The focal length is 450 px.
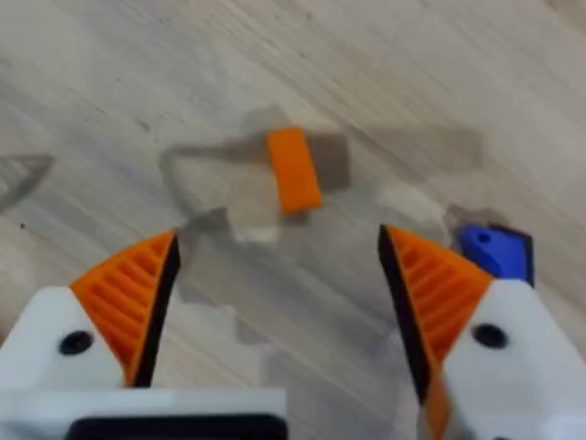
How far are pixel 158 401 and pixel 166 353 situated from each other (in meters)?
0.24

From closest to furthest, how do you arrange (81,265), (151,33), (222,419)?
(222,419) → (151,33) → (81,265)

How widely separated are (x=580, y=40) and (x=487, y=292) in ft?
0.68

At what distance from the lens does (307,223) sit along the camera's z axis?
1.000 ft

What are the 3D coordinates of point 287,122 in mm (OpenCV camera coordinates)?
(-4, -64, 292)

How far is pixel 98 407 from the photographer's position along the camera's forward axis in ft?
0.30

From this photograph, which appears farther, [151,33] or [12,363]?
[151,33]

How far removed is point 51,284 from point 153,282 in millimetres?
198

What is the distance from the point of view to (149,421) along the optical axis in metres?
0.09

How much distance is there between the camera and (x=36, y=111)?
282mm

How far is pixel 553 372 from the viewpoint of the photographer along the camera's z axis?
0.16 metres

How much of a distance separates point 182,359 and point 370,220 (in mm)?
166

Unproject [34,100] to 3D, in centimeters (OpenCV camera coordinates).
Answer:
(-16.8, -7.8, 28.1)

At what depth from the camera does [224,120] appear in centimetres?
29.0

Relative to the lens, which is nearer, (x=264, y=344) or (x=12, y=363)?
(x=12, y=363)

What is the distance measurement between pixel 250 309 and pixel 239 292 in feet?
0.05

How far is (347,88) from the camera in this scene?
0.29 metres

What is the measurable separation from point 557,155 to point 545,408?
0.21 metres

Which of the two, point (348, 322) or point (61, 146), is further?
point (348, 322)

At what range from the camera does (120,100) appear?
0.28 m

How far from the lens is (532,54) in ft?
0.96

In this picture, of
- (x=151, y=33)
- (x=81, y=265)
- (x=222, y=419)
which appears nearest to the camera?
(x=222, y=419)

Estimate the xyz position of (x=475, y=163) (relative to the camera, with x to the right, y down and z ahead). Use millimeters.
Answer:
(121, -38, 304)
